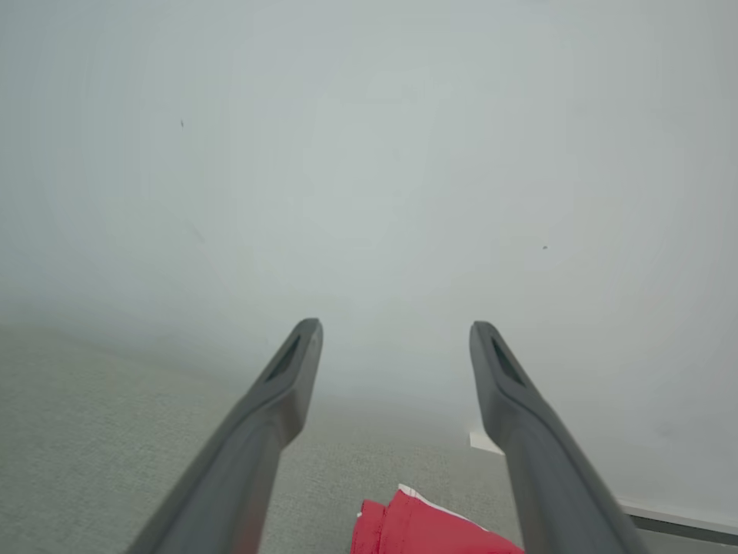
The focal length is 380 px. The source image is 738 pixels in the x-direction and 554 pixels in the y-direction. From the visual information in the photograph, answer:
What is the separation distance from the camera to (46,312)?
2.422 ft

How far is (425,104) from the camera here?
0.50 meters

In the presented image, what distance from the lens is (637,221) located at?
0.51m

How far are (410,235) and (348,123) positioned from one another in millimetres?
182

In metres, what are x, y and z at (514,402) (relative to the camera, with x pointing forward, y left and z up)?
(0.079, -0.031, -0.027)

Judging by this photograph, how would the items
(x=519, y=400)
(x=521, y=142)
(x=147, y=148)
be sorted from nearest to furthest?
(x=519, y=400) < (x=521, y=142) < (x=147, y=148)

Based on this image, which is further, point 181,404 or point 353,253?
point 353,253

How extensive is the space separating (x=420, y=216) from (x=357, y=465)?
345mm

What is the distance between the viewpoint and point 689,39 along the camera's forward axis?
42.1 centimetres

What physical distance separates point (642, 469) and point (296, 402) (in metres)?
0.89

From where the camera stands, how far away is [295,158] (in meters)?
0.56

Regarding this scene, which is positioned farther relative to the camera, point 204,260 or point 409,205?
point 204,260

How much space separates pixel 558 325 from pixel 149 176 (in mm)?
687

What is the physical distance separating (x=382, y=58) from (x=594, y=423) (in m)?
0.71

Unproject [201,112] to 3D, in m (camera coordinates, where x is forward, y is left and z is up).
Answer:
(0.551, 0.237, 0.234)

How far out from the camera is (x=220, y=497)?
0.06 meters

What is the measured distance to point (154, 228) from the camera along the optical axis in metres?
0.63

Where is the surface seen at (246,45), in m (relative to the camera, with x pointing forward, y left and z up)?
(0.507, 0.163, 0.308)

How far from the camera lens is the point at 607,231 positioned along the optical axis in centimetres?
52.4

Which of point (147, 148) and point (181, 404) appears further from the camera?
point (147, 148)

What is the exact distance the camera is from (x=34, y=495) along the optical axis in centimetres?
27.8

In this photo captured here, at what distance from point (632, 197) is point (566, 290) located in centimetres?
16.3

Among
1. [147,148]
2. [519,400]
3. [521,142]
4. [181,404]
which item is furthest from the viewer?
[147,148]
